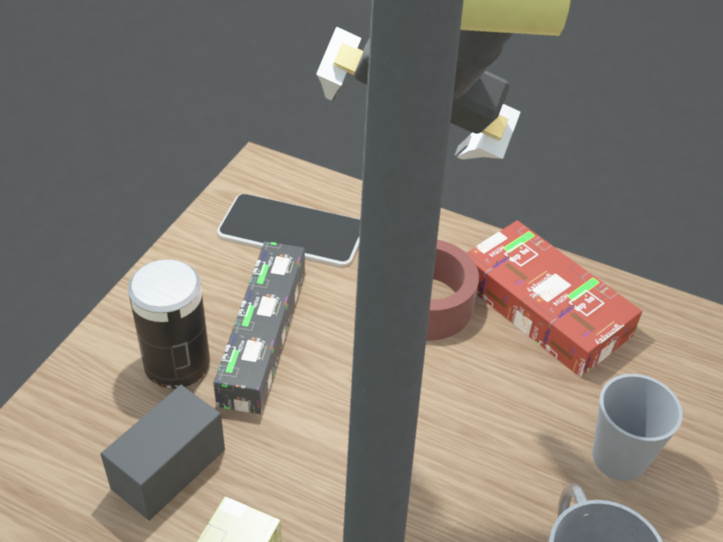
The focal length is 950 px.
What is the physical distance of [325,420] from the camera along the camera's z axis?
91.7cm

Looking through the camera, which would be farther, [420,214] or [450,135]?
[450,135]

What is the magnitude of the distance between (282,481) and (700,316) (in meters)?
0.49

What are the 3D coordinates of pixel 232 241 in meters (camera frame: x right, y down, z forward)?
(-0.147, -0.034, 1.081)

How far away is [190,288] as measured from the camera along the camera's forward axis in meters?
0.86

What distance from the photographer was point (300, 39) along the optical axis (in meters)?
2.98

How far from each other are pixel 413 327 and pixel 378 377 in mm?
39

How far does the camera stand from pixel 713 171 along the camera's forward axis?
2.61 m

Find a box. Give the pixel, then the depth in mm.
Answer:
[260, 329], 943 mm

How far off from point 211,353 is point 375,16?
1.949 feet

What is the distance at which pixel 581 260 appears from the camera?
1084 mm

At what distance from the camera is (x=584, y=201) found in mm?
2500

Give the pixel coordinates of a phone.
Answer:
(291,229)

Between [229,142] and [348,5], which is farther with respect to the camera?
[348,5]

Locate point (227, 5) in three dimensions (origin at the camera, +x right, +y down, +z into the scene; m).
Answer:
(-0.439, -0.872, 3.110)

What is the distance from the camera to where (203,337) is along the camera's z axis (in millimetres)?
913

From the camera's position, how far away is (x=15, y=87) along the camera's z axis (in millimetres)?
2753

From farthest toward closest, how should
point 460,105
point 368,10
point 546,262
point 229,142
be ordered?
point 368,10 → point 229,142 → point 546,262 → point 460,105

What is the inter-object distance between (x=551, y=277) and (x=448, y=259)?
0.363 feet
